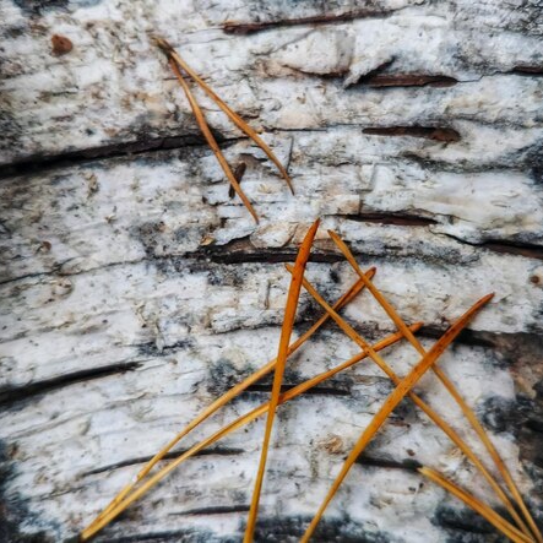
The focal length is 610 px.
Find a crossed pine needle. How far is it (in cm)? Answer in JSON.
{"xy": [206, 126], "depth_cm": 8.4}
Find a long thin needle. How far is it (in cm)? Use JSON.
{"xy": [233, 392], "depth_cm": 8.5}
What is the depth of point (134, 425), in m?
0.09
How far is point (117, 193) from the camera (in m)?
0.09
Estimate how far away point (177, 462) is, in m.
0.09
